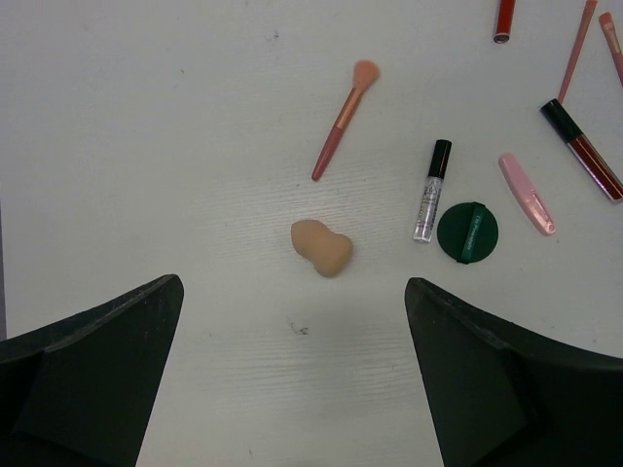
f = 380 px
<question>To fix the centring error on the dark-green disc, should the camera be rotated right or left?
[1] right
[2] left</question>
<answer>1</answer>
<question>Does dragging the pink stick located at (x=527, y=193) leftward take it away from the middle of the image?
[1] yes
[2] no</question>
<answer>2</answer>
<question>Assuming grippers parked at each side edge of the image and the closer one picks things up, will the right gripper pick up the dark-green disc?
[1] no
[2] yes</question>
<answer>2</answer>
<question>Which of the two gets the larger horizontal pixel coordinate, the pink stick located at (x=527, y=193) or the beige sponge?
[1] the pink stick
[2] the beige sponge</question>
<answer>1</answer>
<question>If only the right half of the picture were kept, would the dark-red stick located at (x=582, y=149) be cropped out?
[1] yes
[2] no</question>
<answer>2</answer>
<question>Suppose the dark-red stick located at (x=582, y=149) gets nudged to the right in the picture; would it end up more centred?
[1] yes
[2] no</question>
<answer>2</answer>
